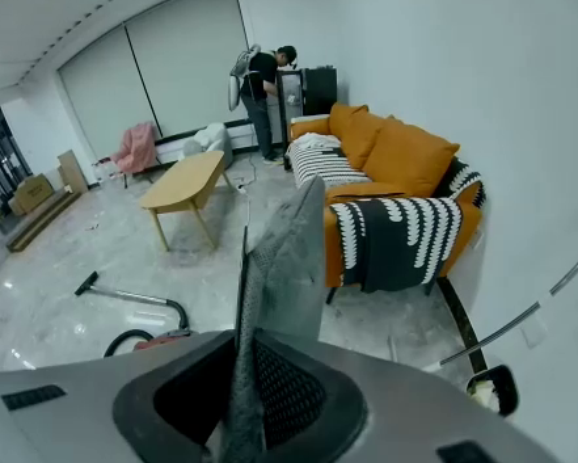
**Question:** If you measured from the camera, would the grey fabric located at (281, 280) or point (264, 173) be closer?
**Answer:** the grey fabric located at (281, 280)

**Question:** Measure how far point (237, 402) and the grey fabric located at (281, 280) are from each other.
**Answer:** 71 millimeters

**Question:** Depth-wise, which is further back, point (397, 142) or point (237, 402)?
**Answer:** point (397, 142)

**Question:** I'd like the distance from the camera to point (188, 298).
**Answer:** 1049 millimeters

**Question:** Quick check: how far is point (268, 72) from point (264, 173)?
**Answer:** 1120 millimeters

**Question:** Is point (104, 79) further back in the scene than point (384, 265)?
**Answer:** yes

